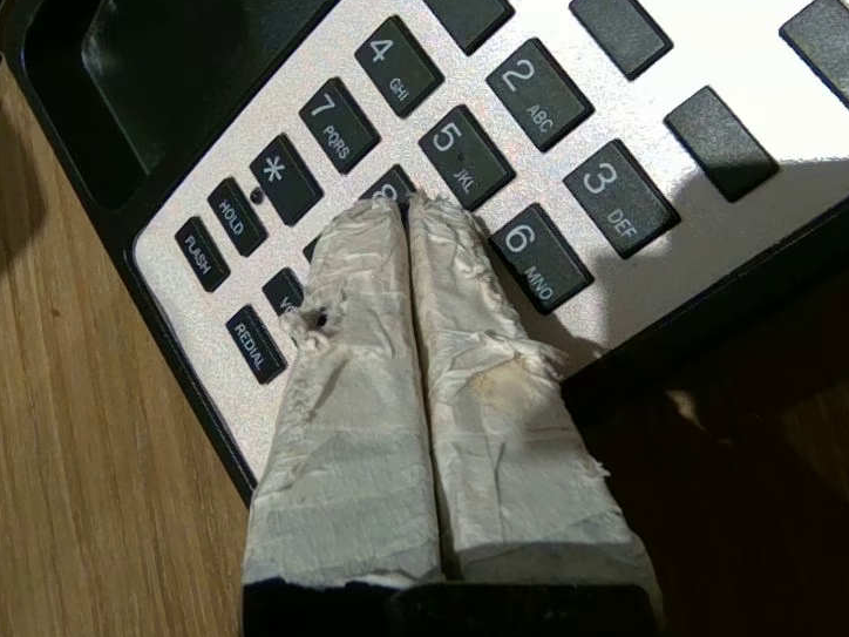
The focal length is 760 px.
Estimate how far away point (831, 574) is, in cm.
13.5
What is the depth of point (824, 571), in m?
0.135
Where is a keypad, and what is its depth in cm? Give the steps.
Position in the image: (510, 90)
Endpoints: (508, 57), (568, 131)
Size in the image = √((568 − 508)² + (131 − 57)²) = 95 px
Real size ≈ 1.5 cm
Distance from the camera = focal length × real size ÷ size in the image = 760 × 1.5 ÷ 95 = 12.0 cm
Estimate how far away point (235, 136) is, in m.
0.148
